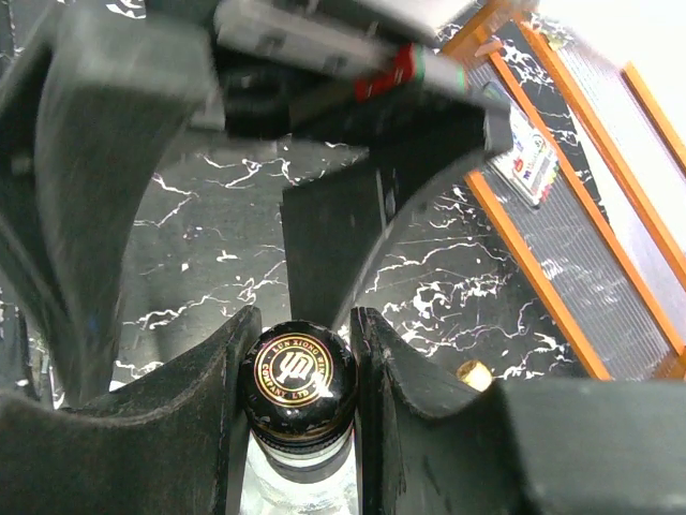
What's the range from the camera to point (598, 114)? Give it in cm.

43.4

What's the depth to point (308, 112)? Give it in cm.

13.9

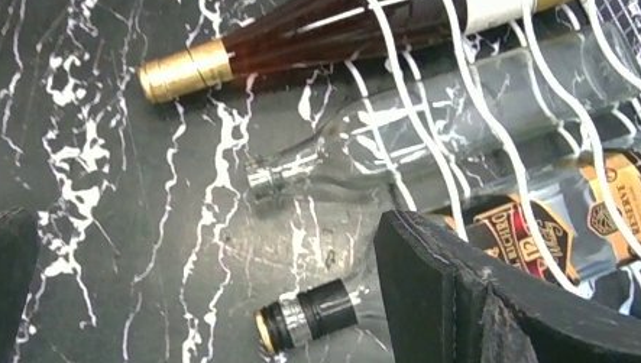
What's the range from the camera to point (287, 20)? Give it in cm.

41.8

What's the depth to point (326, 289)? Give it in cm.

37.7

